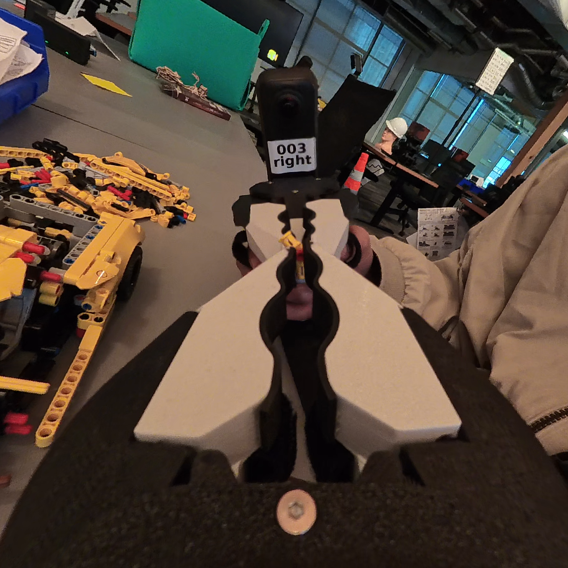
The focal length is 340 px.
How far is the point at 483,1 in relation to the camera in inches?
174.10

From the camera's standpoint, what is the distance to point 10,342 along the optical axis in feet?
0.624

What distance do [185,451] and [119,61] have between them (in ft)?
4.343

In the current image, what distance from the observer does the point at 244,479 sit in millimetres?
204

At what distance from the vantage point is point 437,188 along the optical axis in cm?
355.8

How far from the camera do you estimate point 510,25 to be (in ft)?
14.546

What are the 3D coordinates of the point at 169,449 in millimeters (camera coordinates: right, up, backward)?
(-21, -30, -64)

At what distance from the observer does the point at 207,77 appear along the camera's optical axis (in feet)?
3.922

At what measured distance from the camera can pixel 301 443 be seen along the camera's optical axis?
0.240 meters

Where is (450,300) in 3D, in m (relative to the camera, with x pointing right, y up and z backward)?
(0.202, -0.019, -0.396)

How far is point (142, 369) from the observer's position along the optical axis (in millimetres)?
79

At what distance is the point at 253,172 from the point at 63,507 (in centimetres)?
73.1

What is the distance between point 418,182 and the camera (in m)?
3.489

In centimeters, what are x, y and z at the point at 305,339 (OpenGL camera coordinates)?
(2.1, -5.1, -30.8)

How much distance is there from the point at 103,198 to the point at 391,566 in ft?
1.293

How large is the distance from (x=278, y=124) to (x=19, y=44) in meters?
0.400

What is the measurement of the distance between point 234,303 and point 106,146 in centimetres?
51.2

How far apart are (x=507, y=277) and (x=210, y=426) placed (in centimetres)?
37.1
